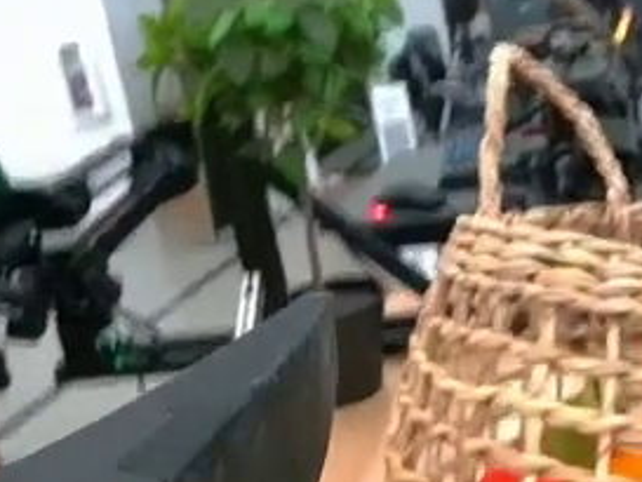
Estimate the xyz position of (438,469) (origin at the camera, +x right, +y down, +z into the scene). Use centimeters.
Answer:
(4.9, 9.3, 31.3)

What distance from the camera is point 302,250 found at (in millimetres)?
836

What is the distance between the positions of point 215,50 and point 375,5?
13.6 cm

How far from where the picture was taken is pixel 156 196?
1.060 metres

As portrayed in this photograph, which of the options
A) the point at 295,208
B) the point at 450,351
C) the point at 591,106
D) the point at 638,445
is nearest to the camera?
the point at 638,445

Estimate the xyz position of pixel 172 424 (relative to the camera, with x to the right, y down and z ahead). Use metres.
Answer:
(-0.012, 0.016, 0.072)

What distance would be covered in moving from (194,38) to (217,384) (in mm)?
604

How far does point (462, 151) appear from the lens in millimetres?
1380

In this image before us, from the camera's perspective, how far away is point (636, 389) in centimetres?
26.2

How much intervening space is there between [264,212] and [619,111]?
38.1cm

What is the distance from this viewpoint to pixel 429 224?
1.124 meters

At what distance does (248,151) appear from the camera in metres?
0.707

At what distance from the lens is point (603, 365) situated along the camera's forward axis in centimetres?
26.7

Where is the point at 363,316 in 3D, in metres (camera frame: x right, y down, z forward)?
(0.044, 0.071, 0.736)

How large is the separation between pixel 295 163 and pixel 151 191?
1.221ft

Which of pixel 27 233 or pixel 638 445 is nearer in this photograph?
pixel 638 445

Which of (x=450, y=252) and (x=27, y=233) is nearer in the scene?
(x=450, y=252)

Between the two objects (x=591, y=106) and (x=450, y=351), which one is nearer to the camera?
(x=450, y=351)

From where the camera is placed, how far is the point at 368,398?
754 mm

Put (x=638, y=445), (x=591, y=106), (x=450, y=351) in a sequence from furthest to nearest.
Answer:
(x=591, y=106) > (x=450, y=351) > (x=638, y=445)

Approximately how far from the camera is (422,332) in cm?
36.0

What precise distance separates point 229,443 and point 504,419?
0.788 feet

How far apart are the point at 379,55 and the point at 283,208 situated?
0.228 m
